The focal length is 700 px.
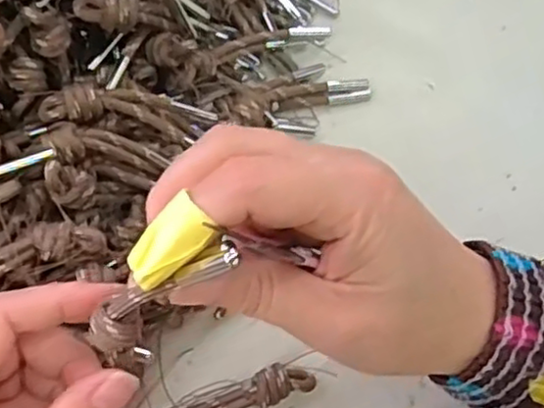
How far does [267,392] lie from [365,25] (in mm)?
220

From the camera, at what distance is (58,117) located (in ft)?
0.99

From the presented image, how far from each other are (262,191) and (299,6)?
233 mm

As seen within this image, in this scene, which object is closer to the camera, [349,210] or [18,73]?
[349,210]

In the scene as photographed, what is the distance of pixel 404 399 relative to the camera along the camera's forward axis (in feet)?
1.00

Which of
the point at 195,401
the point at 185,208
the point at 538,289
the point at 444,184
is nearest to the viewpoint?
the point at 185,208

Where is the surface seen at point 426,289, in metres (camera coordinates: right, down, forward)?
(0.047, 0.026, 0.211)

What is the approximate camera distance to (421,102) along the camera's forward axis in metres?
0.38

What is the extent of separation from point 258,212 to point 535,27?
0.919ft

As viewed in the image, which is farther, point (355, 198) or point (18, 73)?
point (18, 73)

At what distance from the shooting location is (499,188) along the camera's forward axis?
35.3 cm

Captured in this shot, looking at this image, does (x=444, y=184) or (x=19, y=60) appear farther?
(x=444, y=184)

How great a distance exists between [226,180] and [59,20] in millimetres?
152

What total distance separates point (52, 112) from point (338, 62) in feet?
0.53

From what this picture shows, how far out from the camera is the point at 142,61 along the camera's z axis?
1.124 ft

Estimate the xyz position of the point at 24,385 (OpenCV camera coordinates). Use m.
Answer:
(-0.091, 0.067, 0.259)

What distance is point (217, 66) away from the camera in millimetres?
363

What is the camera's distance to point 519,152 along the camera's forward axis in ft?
1.18

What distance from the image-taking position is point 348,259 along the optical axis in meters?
0.21

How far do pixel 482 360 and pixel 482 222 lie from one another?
0.437ft

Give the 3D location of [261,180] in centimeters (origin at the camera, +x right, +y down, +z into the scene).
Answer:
(-0.3, -0.6, 19.1)

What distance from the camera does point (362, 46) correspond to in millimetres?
392

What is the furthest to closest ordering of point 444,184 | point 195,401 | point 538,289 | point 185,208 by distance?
point 444,184 > point 195,401 > point 538,289 > point 185,208
